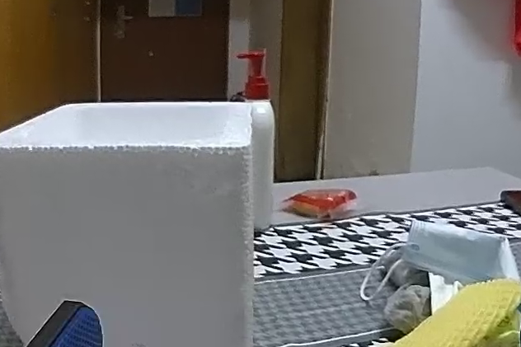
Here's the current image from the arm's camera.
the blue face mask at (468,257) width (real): 4.5 centimetres
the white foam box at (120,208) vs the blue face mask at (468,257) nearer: the white foam box
